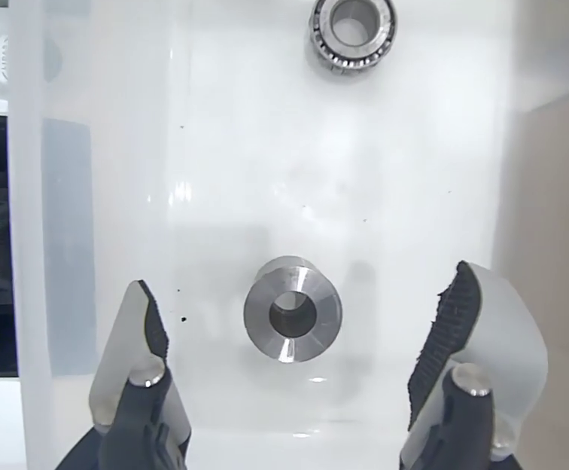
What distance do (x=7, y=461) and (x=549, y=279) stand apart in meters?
0.623

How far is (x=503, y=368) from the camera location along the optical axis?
0.078 m

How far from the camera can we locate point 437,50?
0.179 metres

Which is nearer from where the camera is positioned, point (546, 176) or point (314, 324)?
point (314, 324)

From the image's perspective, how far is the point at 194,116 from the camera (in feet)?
0.592

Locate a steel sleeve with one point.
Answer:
[291, 321]

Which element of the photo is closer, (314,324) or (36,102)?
(36,102)

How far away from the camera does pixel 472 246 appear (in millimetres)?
182

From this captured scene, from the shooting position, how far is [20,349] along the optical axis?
0.282 ft

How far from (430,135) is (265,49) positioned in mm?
90

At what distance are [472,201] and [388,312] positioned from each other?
70 millimetres

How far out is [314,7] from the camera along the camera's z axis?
16.5cm

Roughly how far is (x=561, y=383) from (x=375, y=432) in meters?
0.096

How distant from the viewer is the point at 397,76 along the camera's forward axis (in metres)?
0.180

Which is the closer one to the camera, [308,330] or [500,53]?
[308,330]

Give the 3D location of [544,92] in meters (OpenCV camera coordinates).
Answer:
(0.116, -0.065, 0.162)

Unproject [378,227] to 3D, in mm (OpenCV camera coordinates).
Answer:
(46, -4, 182)

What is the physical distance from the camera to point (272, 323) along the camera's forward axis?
13.4 cm
